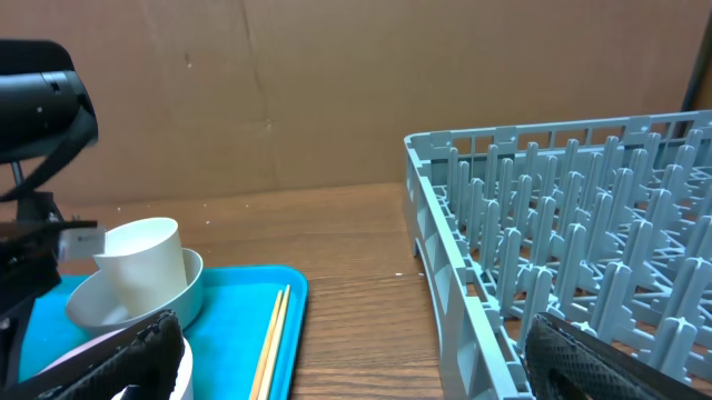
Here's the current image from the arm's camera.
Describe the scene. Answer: A blue tray on a wooden surface holds a white cup tipped inside a bowl, another white dish, and a pair of chopsticks. To the right is an empty grey-blue dish rack with rows of upright prongs. Black gripper parts show at the left and bottom edges, and a plain brown panel stands behind.
depth from camera for the white cup near (146, 258)
(Unit: centimetres) Number only. Answer: 32.1
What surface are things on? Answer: They are on a brown wood-grain tabletop.
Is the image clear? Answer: Yes, it is evenly lit and reasonably sharp.
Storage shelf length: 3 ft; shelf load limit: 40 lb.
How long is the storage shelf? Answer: 3 ft
The plain brown board near (224, 101) — depth? (Unit: centimetres) Number only. Answer: 56.9
